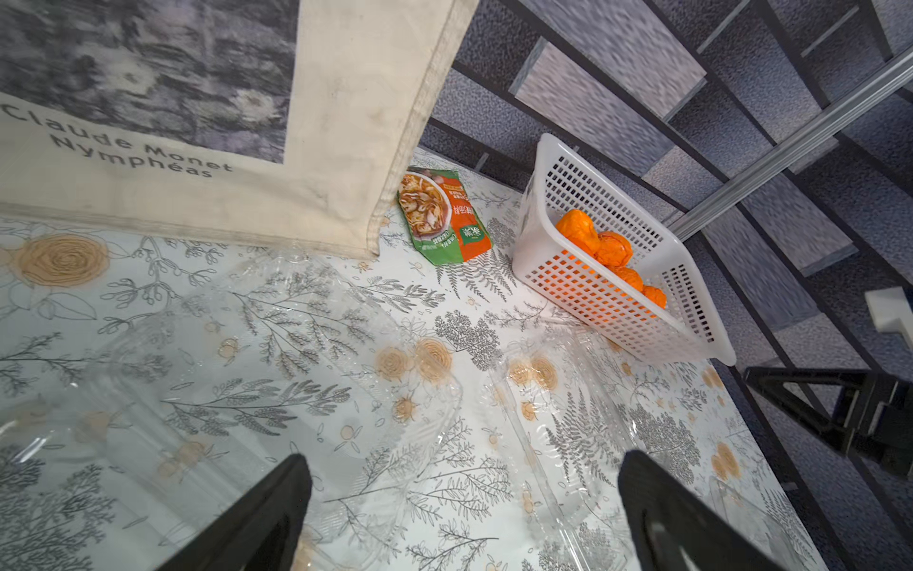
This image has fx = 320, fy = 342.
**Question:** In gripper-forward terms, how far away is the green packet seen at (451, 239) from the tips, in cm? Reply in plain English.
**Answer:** Depth-wise, along the approach, the green packet seen at (451, 239) lies in front of the fingers by 32.2 cm.

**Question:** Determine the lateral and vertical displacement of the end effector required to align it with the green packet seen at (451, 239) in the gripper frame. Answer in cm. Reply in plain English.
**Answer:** To center the green packet seen at (451, 239) on the tool axis, the gripper moves 1.1 cm to the left and 4.7 cm down.

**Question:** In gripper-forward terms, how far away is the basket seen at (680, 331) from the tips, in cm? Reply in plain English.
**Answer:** Depth-wise, along the approach, the basket seen at (680, 331) lies in front of the fingers by 26.3 cm.

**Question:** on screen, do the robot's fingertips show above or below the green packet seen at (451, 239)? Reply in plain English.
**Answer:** The robot's fingertips appear below the green packet seen at (451, 239) in the camera image.

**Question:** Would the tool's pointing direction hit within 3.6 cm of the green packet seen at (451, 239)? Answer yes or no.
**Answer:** no

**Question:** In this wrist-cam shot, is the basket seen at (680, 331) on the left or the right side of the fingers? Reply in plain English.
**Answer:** Relative to the gripper, the basket seen at (680, 331) is on the right.

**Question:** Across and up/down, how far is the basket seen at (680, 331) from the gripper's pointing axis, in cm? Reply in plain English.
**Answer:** The alignment correction needed for the basket seen at (680, 331) in the gripper frame is 26.8 cm to the right and 13.9 cm down.

